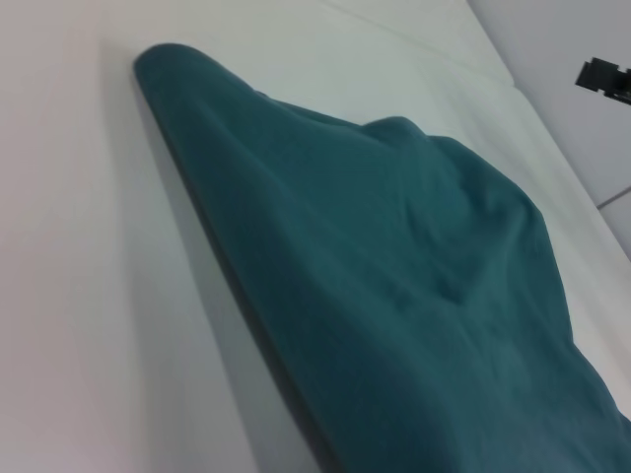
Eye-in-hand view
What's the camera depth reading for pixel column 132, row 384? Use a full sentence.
The depth of pixel column 132, row 384 is 19.0 cm.
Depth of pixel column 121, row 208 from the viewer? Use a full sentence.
Looking through the camera, pixel column 121, row 208 is about 22.3 cm away.
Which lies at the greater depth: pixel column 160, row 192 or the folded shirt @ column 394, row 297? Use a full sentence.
In this photo, of pixel column 160, row 192 and the folded shirt @ column 394, row 297, the more distant one is the folded shirt @ column 394, row 297.
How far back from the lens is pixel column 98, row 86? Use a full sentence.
From where the picture was taken, pixel column 98, row 86 is about 24.9 cm away.
